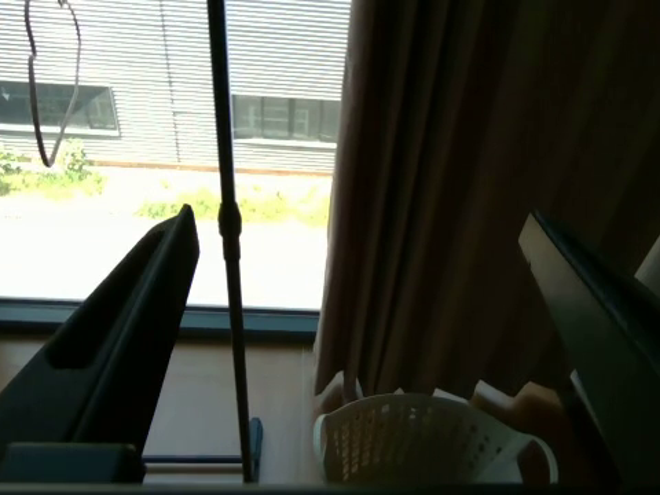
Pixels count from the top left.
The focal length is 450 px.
Operator: How much is the distance from the spot at pixel 609,211 to the spot at pixel 393,197 (m)? Round it. Use a full sentence.
Robot: The vector from the spot at pixel 609,211 to the spot at pixel 393,197 has a length of 0.51 metres.
Operator: Report the depth value at the spot at pixel 3,373. Measure in m. Round it. Use a full sentence.
Robot: In this image, the depth of the spot at pixel 3,373 is roughly 1.27 metres.
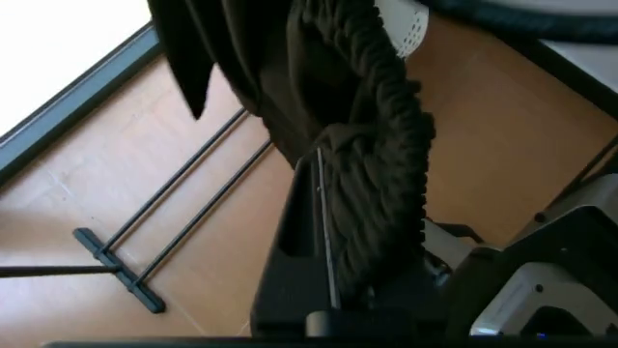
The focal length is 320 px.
Operator: How much is the distance from the spot at pixel 55,303 to the spot at pixel 16,172 (m)? Round it. Use a full sentence.
Robot: The vector from the spot at pixel 55,303 to the spot at pixel 16,172 has a length of 0.49 metres.
Operator: Report the depth value at the spot at pixel 55,303. Measure in m. Round it. Use a full sentence.
Robot: In this image, the depth of the spot at pixel 55,303 is roughly 1.02 metres.
